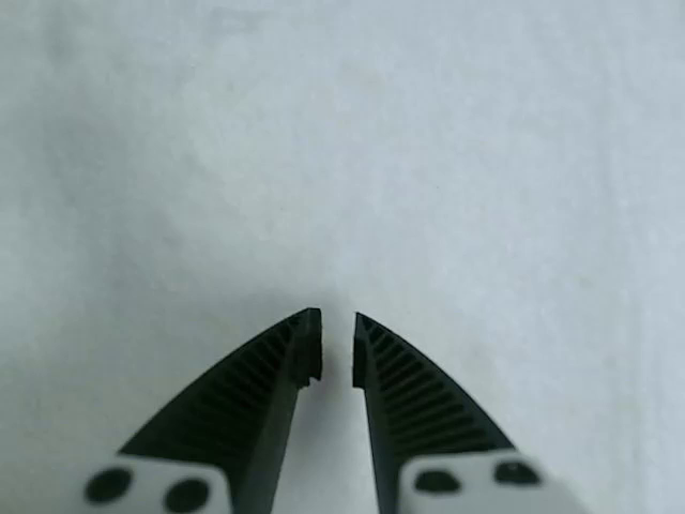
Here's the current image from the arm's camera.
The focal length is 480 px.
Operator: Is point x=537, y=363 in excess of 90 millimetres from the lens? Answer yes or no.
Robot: yes
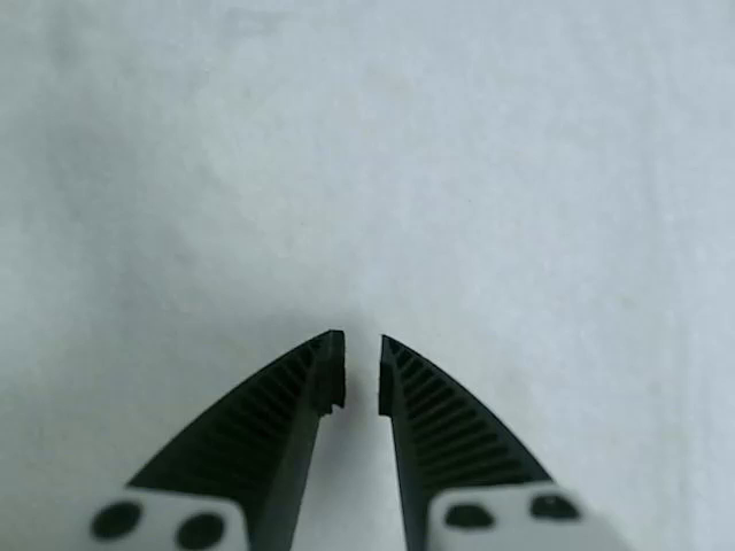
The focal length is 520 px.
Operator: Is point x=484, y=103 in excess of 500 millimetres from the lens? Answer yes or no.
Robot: no
